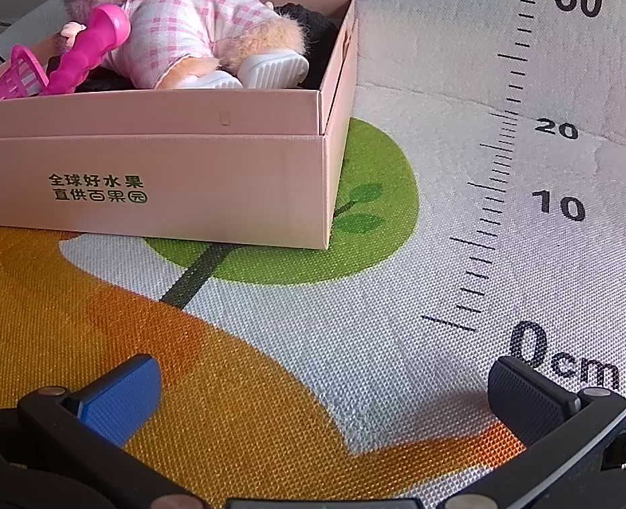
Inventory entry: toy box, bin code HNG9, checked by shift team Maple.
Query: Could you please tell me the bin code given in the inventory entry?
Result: The bin code is HNG9.
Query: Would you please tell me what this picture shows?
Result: A gripper's two jaws face a pink box holding a doll in checked clothing and a bright pink plastic item, set on a colourful woven fabric printed with a tree and a height scale.
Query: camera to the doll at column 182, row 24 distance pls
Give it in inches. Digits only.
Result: 7.8
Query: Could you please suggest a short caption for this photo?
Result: Toys in a pink box
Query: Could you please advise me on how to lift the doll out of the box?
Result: Grip it gently around its soft body and lift it straight up, clear of the box's edge.
